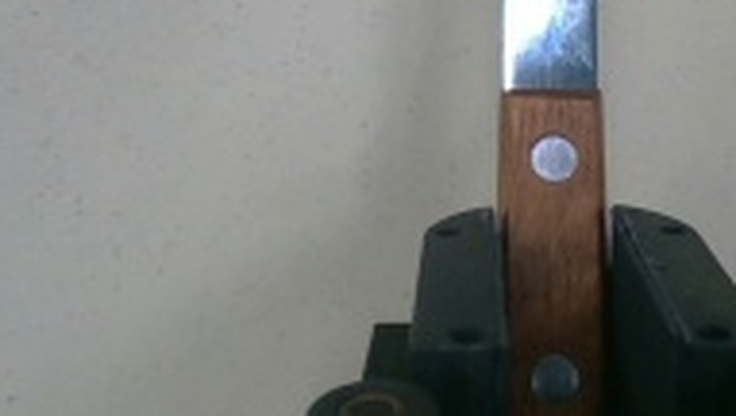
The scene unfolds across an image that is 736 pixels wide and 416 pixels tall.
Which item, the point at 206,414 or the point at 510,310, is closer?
the point at 510,310

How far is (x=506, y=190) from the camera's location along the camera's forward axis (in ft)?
0.314

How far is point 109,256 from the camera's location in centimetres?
14.4

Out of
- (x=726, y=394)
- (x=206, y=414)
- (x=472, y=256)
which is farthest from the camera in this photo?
(x=206, y=414)

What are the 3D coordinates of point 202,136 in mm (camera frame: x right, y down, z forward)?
(-27, -12, 146)

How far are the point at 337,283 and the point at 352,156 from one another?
0.071ft

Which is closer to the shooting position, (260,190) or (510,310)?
(510,310)

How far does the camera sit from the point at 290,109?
0.146m

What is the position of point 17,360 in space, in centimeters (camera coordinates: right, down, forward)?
(-5.5, 2.4, 14.1)

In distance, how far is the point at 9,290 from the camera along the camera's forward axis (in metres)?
0.143

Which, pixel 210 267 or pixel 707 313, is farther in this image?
pixel 210 267

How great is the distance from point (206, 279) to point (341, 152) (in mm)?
31

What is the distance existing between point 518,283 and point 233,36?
0.251 feet

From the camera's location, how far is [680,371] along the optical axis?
2.71 inches

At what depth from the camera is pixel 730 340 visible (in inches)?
2.69

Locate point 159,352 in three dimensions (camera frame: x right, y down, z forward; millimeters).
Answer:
(-33, 23, 141)

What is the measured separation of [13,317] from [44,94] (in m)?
0.037

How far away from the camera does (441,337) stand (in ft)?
0.240

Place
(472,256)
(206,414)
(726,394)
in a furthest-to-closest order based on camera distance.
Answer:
(206,414)
(472,256)
(726,394)

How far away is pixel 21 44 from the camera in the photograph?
0.486ft

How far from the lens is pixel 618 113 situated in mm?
143

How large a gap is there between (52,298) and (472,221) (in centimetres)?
7.8
